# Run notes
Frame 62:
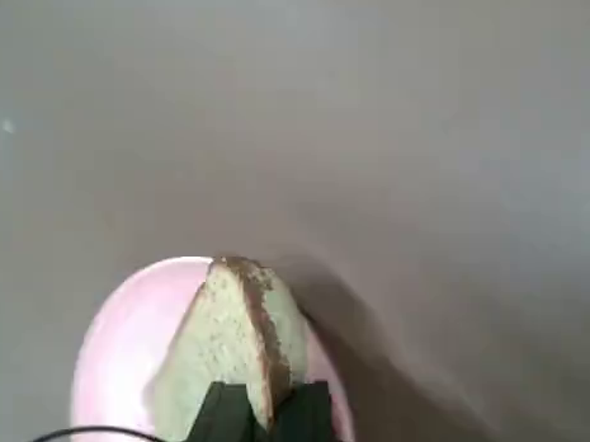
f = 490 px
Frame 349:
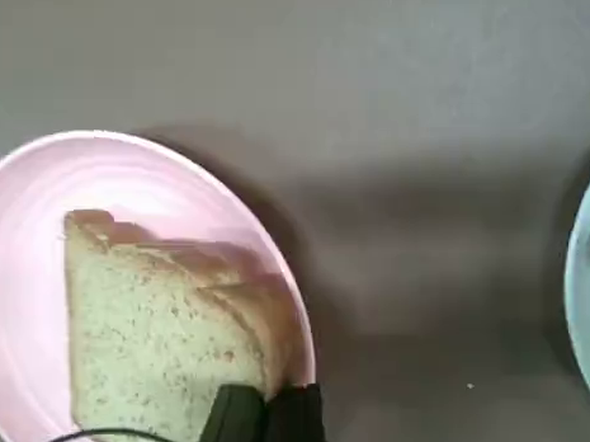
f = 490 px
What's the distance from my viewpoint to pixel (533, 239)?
The camera is 19.5 centimetres from pixel (533, 239).

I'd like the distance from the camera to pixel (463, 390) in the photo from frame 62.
I'd estimate 21.6 centimetres.

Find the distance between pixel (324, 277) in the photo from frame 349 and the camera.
22.3 centimetres, roughly.

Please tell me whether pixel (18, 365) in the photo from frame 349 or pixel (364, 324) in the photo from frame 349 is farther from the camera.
That would be pixel (18, 365) in the photo from frame 349.

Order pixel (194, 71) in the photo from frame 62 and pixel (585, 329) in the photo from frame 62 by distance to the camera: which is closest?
Pixel (585, 329) in the photo from frame 62.

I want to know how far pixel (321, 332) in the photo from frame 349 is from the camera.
That's 22.7 centimetres.

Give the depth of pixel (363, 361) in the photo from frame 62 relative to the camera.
24.3 centimetres or so.

